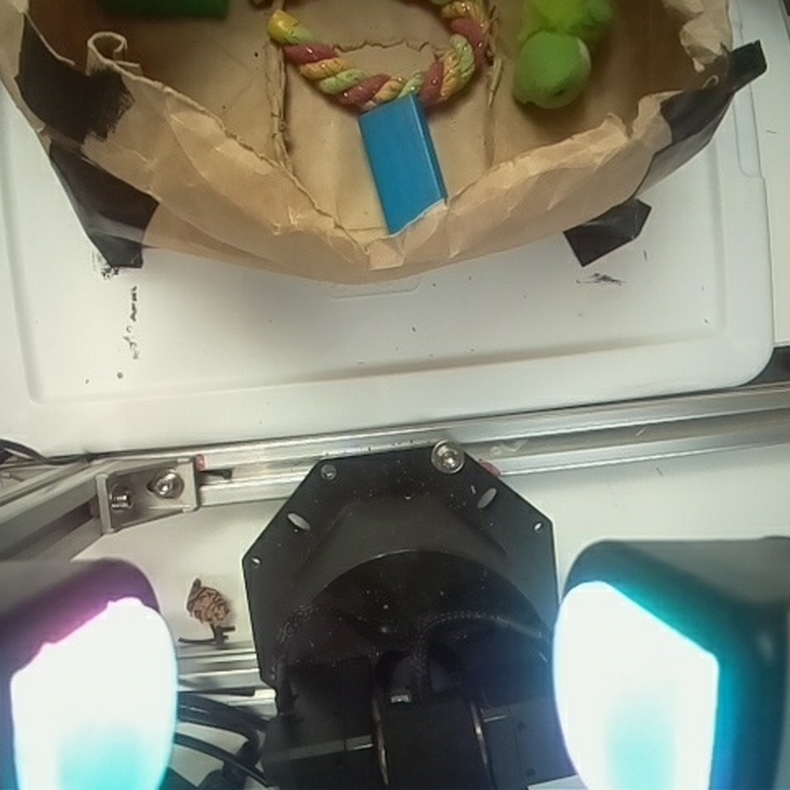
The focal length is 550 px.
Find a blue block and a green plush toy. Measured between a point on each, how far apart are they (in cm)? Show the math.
Blue block: at (397, 140), depth ≈ 25.7 cm
Green plush toy: at (562, 28), depth ≈ 23.1 cm
Difference across the image ≈ 8.3 cm
Depth difference = 25.7 − 23.1 = 2.6 cm
Distance = √(difference across the image² + depth difference²) = √(8.3² + 2.6²) = 8.7 cm
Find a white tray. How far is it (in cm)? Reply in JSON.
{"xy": [175, 353], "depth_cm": 29.9}
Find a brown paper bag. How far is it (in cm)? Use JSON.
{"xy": [185, 139], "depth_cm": 15.3}
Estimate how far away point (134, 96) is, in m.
0.151
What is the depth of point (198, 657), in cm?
31.3
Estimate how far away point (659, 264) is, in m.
0.279
